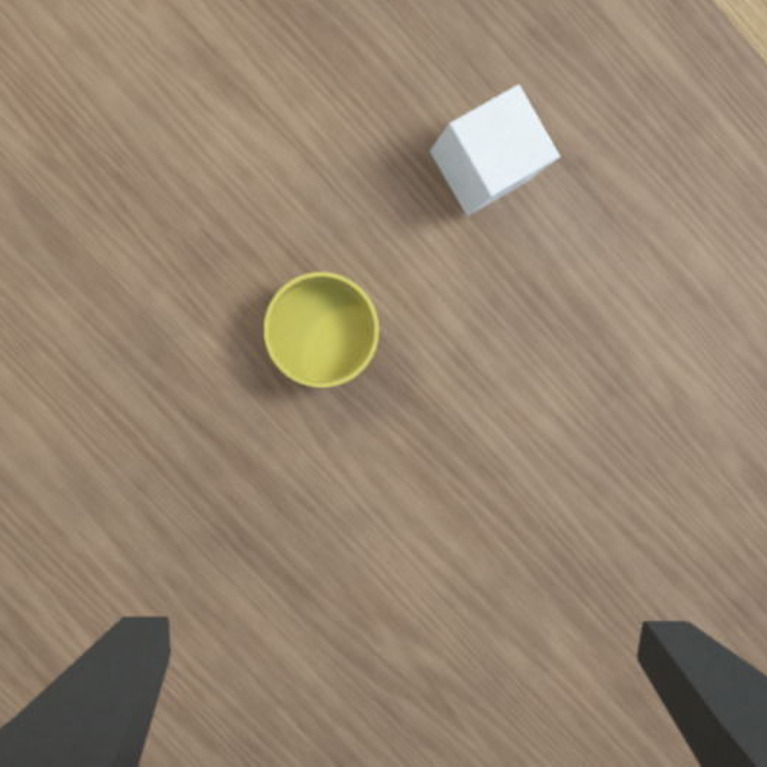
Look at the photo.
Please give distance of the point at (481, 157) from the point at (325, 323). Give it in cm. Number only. 10.7
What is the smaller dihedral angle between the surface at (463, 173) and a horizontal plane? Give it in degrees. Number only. 90
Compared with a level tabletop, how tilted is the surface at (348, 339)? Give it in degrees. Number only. 0
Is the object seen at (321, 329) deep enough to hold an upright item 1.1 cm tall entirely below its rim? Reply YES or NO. YES
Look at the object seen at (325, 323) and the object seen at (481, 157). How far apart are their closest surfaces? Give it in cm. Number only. 7.1
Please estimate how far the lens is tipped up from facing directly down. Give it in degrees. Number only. 10
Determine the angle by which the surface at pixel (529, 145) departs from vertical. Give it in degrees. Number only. 90
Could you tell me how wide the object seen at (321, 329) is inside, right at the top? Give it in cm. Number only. 5.1
